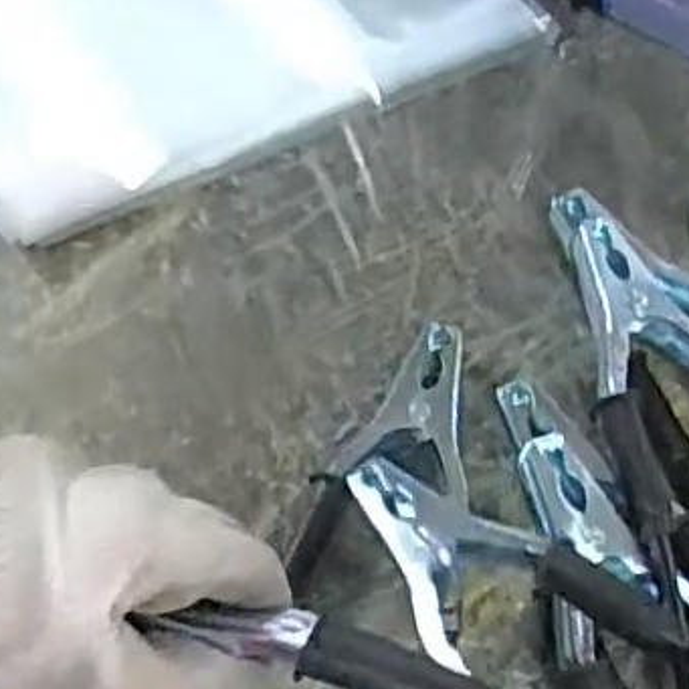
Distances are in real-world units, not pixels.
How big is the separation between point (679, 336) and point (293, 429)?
0.177 m

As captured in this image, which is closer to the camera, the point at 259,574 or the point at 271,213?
the point at 259,574

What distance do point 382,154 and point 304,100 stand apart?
5.4cm

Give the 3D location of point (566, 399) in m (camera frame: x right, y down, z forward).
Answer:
(0.101, 0.025, 0.517)

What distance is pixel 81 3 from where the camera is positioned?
2.069 ft

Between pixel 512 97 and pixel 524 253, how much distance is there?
10.4cm

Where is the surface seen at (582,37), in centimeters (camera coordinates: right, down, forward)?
(13.1, -16.9, 61.9)

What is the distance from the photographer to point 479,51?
2.036 feet

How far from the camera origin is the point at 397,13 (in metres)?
0.623

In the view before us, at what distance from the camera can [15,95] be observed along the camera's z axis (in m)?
0.611

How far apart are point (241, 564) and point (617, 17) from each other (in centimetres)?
39.6

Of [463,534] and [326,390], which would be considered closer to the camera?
[463,534]

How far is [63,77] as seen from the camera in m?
0.613

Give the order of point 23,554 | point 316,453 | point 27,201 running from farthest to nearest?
point 27,201 → point 316,453 → point 23,554

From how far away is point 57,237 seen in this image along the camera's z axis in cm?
57.6

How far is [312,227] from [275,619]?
0.254 m

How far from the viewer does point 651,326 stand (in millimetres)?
499

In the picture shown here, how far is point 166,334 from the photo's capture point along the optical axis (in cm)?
55.2

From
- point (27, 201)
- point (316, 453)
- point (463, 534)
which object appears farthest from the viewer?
point (27, 201)

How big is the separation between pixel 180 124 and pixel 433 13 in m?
0.152

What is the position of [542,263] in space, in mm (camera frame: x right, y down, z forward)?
(97, -39, 552)

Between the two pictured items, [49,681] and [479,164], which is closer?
[49,681]

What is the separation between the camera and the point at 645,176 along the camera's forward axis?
0.575 m
